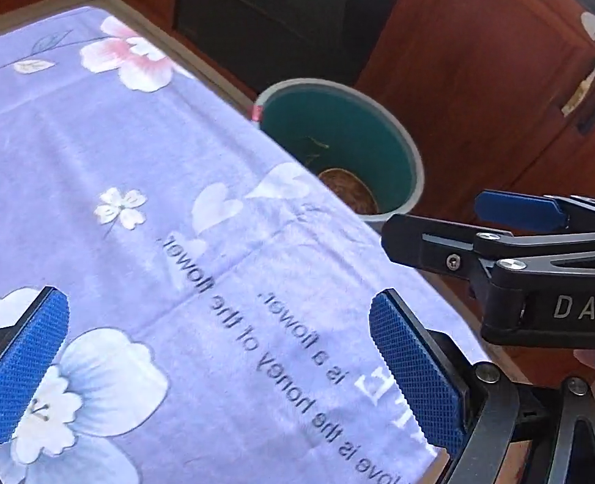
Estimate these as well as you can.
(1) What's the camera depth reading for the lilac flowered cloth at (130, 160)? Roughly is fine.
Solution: Approx. 279 millimeters.
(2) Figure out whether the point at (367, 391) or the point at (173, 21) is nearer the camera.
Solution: The point at (367, 391).
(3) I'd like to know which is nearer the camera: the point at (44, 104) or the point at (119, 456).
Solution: The point at (119, 456).
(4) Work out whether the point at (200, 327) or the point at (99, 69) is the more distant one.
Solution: The point at (99, 69).
